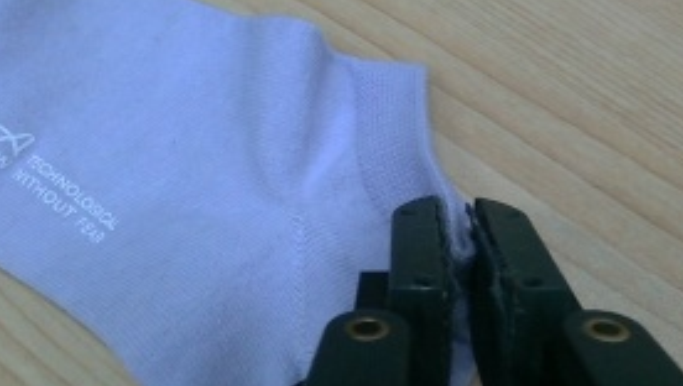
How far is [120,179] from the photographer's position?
128 millimetres

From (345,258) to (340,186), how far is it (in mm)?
14

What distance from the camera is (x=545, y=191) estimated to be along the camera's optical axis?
0.116 m

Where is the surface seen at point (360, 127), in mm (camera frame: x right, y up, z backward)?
(4, 13, -107)

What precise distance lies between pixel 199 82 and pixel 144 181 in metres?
0.035

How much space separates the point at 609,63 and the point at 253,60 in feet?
0.291

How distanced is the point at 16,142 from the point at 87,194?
0.085 feet

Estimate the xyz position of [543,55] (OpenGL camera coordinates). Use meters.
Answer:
(0.052, 0.035, -0.133)

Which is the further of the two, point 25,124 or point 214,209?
point 25,124

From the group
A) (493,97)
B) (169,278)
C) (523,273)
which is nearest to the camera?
(523,273)

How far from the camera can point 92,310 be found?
0.111 metres

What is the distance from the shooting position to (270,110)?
127 millimetres

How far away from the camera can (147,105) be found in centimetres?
14.0

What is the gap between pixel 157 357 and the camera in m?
0.091

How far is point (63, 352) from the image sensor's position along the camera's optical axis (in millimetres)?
116

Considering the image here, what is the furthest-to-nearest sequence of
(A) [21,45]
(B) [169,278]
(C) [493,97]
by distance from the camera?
(A) [21,45] > (C) [493,97] > (B) [169,278]

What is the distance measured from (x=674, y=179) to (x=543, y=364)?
0.068m

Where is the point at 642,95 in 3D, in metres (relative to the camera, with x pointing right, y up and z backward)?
(0.073, 0.024, -0.124)

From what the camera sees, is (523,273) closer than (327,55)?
Yes

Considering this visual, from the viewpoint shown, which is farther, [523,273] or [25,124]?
[25,124]

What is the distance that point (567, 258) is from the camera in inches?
4.24

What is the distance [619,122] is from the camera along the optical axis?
121 millimetres

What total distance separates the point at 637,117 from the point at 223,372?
0.106 m
